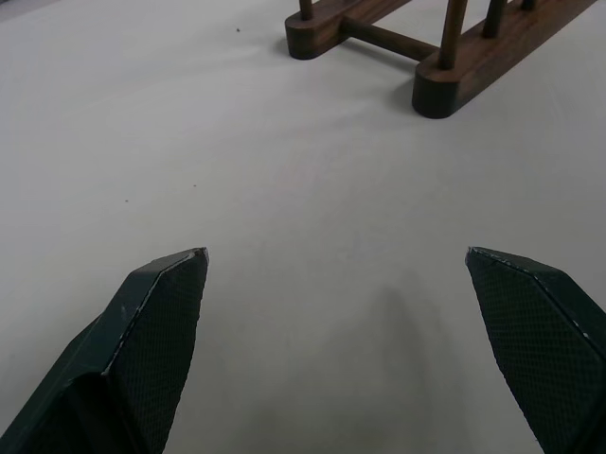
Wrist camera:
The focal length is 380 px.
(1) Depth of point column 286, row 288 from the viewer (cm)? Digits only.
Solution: 13.5
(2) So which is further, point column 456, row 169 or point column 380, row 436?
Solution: point column 456, row 169
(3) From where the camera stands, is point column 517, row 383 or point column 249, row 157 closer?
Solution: point column 517, row 383
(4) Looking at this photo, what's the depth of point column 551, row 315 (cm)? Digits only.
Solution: 6.8
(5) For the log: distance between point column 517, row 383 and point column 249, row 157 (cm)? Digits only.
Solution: 14.4
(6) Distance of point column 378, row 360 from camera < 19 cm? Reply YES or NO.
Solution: YES
